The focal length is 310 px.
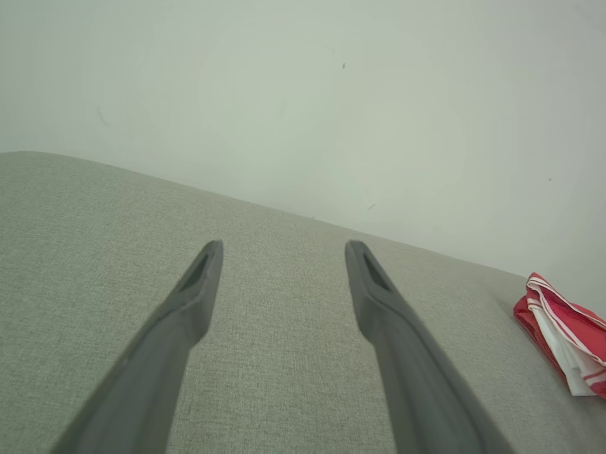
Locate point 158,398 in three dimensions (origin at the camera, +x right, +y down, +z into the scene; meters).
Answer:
(-0.029, 0.035, 0.061)

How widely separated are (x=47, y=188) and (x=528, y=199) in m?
0.94

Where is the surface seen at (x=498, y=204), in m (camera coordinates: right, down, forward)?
(0.457, -0.053, 0.756)

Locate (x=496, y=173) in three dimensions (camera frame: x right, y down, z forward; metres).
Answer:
(0.429, -0.119, 0.714)

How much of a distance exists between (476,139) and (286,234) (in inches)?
19.49

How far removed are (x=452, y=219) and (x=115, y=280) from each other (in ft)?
2.35

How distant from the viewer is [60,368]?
7.16 inches

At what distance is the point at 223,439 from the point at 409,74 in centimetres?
61.7

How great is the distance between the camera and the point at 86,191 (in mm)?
340

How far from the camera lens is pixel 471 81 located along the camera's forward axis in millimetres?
603

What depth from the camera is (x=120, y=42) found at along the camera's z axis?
0.47 meters

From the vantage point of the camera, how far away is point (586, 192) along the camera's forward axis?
2.581ft

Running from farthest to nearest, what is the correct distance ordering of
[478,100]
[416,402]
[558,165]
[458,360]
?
[558,165] > [478,100] > [458,360] > [416,402]

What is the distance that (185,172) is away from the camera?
0.60 m

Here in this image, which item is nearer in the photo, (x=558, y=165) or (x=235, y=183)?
(x=235, y=183)

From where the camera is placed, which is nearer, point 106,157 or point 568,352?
point 568,352

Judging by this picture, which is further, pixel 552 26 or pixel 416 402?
pixel 552 26

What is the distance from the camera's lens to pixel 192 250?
314 millimetres

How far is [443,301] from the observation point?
0.42 m

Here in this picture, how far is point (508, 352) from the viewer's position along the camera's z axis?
37.7 cm

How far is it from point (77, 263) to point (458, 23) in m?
0.68

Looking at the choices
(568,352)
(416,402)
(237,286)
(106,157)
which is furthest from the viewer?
(106,157)

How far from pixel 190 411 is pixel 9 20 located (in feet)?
2.13
